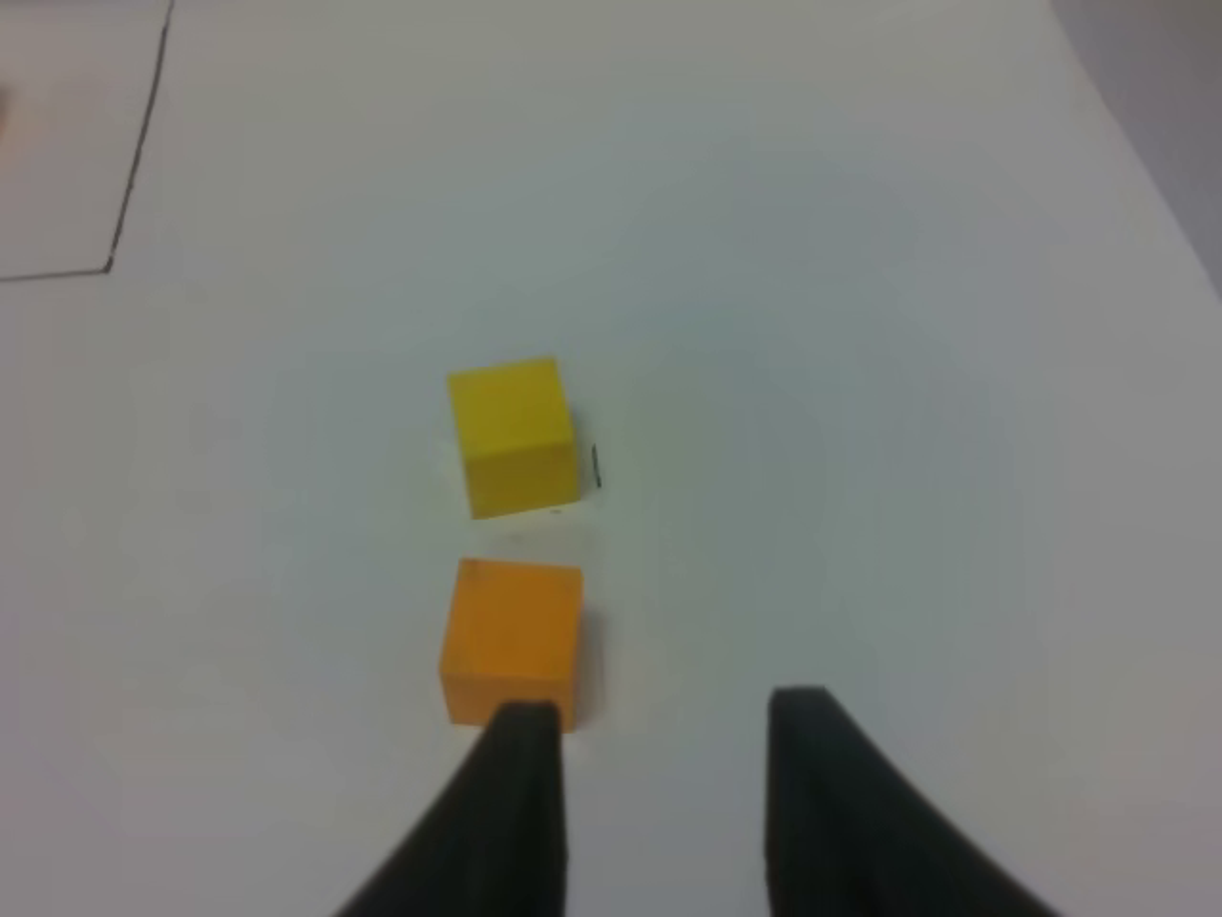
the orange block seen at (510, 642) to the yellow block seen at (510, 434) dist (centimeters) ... 8
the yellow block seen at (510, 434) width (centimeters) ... 4
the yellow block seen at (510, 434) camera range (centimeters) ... 41
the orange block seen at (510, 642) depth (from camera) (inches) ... 14
